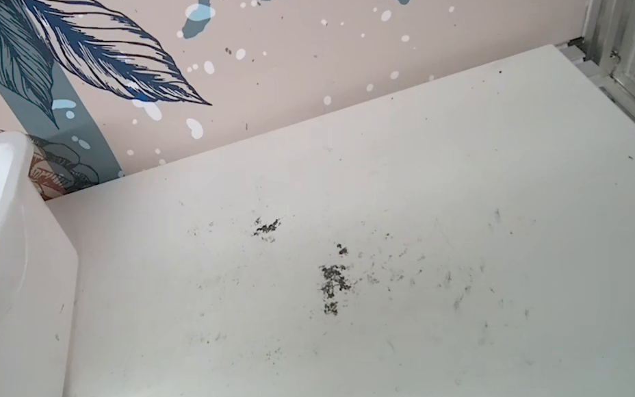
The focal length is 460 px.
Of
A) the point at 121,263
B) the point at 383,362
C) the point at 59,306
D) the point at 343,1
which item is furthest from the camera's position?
the point at 343,1

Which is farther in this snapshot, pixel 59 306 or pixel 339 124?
pixel 339 124

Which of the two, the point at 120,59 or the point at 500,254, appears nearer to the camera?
the point at 500,254

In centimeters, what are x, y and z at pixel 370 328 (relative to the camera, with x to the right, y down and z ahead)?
(3.8, 9.6, 37.8)

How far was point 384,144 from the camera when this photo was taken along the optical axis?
50.5 cm

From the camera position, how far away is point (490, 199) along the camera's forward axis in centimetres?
43.8

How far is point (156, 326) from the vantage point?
40.5cm

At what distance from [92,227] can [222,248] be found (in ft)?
0.581

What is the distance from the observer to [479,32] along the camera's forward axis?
552 millimetres

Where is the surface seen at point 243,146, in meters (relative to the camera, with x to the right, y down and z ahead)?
(-0.092, -0.059, 0.548)

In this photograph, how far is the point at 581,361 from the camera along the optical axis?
34.4 centimetres

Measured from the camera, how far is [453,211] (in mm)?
436

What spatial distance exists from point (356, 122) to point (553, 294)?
250mm

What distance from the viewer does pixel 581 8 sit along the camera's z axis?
0.555 meters

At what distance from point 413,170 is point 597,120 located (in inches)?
6.30

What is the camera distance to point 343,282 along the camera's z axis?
40.8cm

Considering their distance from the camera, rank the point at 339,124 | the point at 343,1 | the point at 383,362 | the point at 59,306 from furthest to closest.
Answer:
the point at 339,124
the point at 343,1
the point at 59,306
the point at 383,362

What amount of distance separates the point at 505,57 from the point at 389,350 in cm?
36.8

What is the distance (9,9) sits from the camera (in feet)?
1.388

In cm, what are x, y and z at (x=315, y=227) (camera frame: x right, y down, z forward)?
(-0.5, 2.6, 45.0)

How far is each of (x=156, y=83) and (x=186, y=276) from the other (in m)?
0.218

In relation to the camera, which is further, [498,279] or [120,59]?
[120,59]

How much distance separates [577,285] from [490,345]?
0.252 feet
